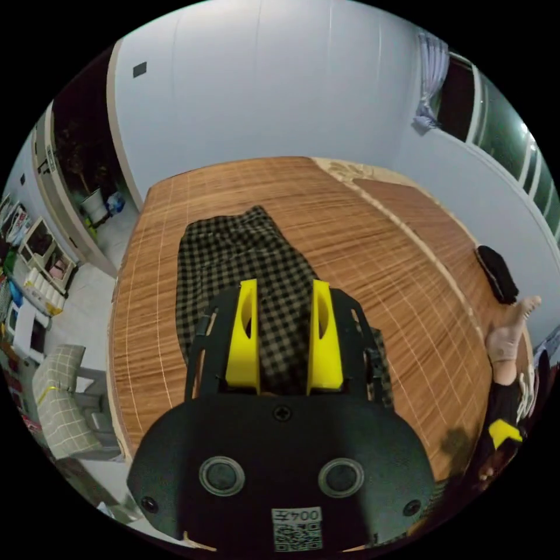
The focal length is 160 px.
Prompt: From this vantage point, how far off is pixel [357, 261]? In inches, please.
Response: 13.0 in

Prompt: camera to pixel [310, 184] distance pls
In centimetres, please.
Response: 53.1 cm

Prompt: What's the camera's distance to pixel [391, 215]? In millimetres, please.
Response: 468 mm

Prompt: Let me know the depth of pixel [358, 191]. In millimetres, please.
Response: 548 mm

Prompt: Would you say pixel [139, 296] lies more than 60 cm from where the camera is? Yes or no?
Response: no

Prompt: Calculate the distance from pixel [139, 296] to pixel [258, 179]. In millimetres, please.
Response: 528 mm

